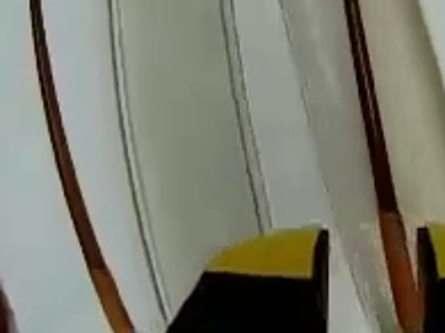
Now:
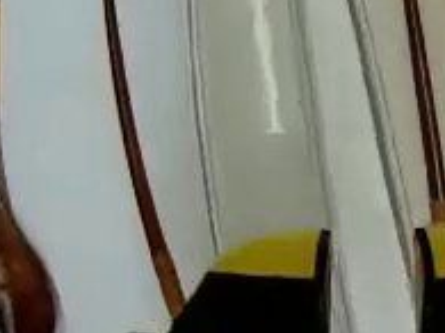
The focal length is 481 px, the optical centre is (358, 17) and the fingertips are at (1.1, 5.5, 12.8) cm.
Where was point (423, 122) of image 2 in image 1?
[364, 112]
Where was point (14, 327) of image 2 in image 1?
out of view
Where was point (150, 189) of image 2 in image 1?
[84, 202]
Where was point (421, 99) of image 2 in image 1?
[361, 88]
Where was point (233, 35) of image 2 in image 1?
[158, 32]
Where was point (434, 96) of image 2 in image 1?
[375, 85]
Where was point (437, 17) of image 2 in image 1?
out of view
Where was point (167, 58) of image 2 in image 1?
[94, 62]
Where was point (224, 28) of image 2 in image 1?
[149, 25]
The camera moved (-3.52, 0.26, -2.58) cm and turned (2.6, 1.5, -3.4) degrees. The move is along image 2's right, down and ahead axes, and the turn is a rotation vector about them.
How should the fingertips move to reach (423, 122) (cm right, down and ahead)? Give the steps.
Same point in image 1: (364, 112)
Lens distortion: small
With the camera's turn undone = (364, 112) rotated by (-2.6, -1.5, 3.4) degrees = (345, 135)
Disparity in x = 345 - 423 = -78 px
Pixels from centre = 345 - 358 = -13 px
Depth = (focal length * move right - pixels from centre * move ahead) / disparity = (481 * (-3.52) - (-13) * (-2.58)) / (-78) = (-1693.12 - 33.54) / (-78) = -1726.66 / (-78) = 22.1 cm
Right of the camera = (x - centre x) * depth / focal length = (423 - 358) * 22.1 / 481 = 3.0 cm
Down from the camera = (y - centre y) * depth / focal length = (122 - 17) * 22.1 / 481 = 4.8 cm
Offset = (right, down, depth) - fingertips = (3.0, 4.8, 22.1) - (1.1, 5.5, 12.8) = (1.9, -0.7, 9.3) cm
Is that point where the fingertips would close? no
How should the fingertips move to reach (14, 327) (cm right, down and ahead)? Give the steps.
Same point in image 1: out of view, so can't triangulate
Depth ~ 14.6 cm
Right of the camera ~ -16.1 cm
Down from the camera ~ 14.5 cm
Offset = (right, down, depth) - fingertips = (-16.1, 14.5, 14.6) - (1.1, 5.5, 12.8) = (-17.2, 9.0, 1.8) cm
Is that point where the fingertips would close? no
